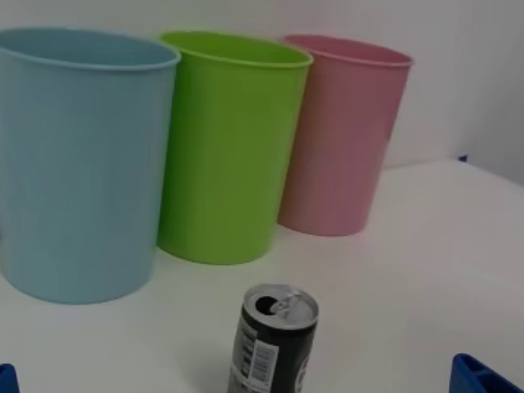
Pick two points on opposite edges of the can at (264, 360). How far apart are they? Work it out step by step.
Physical size ≈ 5.0 cm
Edges: (233, 354), (305, 369)
Apparent size = √((305 - 233)² + (369 - 354)²) = 74 px
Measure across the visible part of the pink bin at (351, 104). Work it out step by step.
Physical size ≈ 25.7 cm
Edges: (342, 234), (348, 40)
Apparent size = √((348 - 342)² + (234 - 40)²) = 194 px
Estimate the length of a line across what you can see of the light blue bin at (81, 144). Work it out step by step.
Physical size ≈ 26.3 cm
Edges: (85, 31), (85, 302)
Apparent size = 302 - 31 = 271 px
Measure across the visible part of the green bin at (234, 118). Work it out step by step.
Physical size ≈ 26.2 cm
Edges: (233, 263), (237, 36)
Apparent size = √((237 - 233)² + (263 - 36)²) = 227 px
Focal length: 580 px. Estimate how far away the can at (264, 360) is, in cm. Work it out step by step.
Distance from the camera = focal length × physical size / apparent size = 580 × 5.0 / 74 = 39.2 cm
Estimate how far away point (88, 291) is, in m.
0.534
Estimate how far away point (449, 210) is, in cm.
87.7
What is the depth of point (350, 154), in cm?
68.9
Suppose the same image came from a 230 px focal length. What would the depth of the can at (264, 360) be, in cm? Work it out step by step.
Distance from the camera = focal length × physical size / apparent size = 230 × 5.0 / 74 = 15.5 cm
